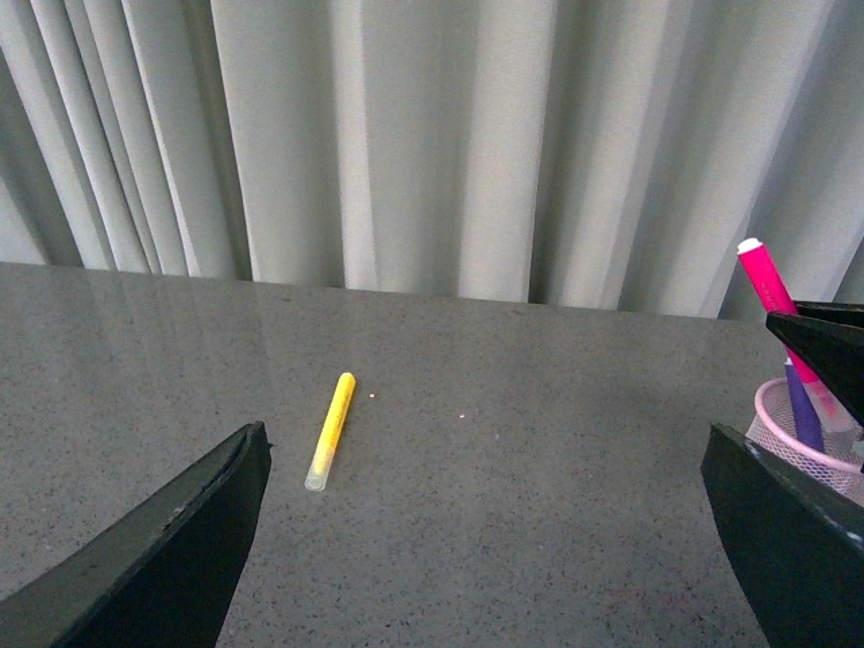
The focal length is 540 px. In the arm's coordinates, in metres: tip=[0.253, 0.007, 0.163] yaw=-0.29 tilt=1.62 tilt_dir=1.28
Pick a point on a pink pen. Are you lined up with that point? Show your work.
Pink pen: pixel (753, 257)
Going straight down, the gripper lands: below the picture
Error right in the picture ≈ 0.165 m
Error up in the picture ≈ 0.190 m
Picture right, in the arm's axes = (cos(yaw), sin(yaw)) = (cos(-0.29), sin(-0.29)) = (0.958, -0.286)
Picture up, in the arm's axes = (-sin(yaw), cos(yaw)) = (0.286, 0.958)
Move = error right × picture right + error up × picture up = 0.165 × (0.958, -0.286) + 0.190 × (0.286, 0.958) = (0.212, 0.135) m
Goal = tip + move = (0.253, 0.007) + (0.212, 0.135) = (0.465, 0.142) m
Distance to move = √(0.212² + 0.135²) = 0.251 m
Lined up (within 0.02 m)? 0.251 ≥ 0.02, so no
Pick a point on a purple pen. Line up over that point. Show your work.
Purple pen: pixel (807, 431)
Going straight down, the gripper lands: below the picture
Error right in the picture ≈ 0.253 m
Error up in the picture ≈ 0.210 m
Picture right, in the arm's axes = (cos(yaw), sin(yaw)) = (cos(-0.29), sin(-0.29)) = (0.958, -0.286)
Picture up, in the arm's axes = (-sin(yaw), cos(yaw)) = (0.286, 0.958)
Move = error right × picture right + error up × picture up = 0.253 × (0.958, -0.286) + 0.210 × (0.286, 0.958) = (0.302, 0.129) m
Goal = tip + move = (0.253, 0.007) + (0.302, 0.129) = (0.555, 0.136) m
Distance to move = √(0.302² + 0.129²) = 0.328 m
Lined up before the move (within 0.02 m)? 0.328 ≥ 0.02, so no
